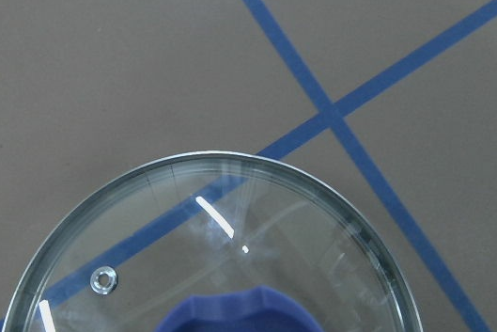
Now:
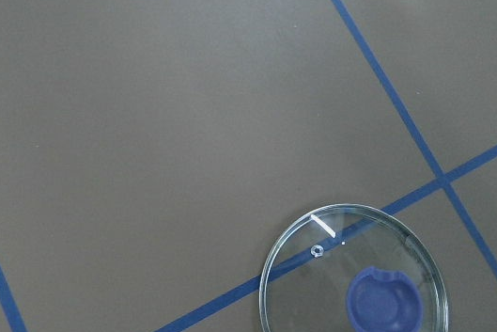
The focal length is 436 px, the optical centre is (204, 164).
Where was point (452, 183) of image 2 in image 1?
[345, 118]
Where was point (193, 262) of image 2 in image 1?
out of view
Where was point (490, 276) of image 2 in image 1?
[417, 265]
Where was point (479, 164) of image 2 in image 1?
[397, 78]
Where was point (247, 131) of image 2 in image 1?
out of view
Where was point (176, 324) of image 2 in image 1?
out of view
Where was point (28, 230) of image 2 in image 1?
out of view
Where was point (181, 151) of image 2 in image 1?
out of view
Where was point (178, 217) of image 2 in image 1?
out of view
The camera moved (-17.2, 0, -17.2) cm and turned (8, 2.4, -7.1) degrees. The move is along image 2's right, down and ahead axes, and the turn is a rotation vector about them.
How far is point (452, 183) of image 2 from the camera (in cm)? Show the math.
Match in image 1: (345, 118)
Lens distortion: small
Without the rotation = (345, 118) rotated by (-8, -2.4, 7.1) degrees = (326, 195)
Shift in x = 326 − 452 = -126 px
Pixels from centre = 326 − 204 = 122 px
Depth = (focal length × move right − pixels from centre × move ahead) / shift = (436 × (-17.2) − 122 × (-17.2)) / (-126) = (-7499.2 − (-2098.4)) / (-126) = -5400.8 / (-126) = 42.9 cm
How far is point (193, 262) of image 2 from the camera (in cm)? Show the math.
Match in image 1: out of view, so can't triangulate
Estimated depth ≈ 37.3 cm
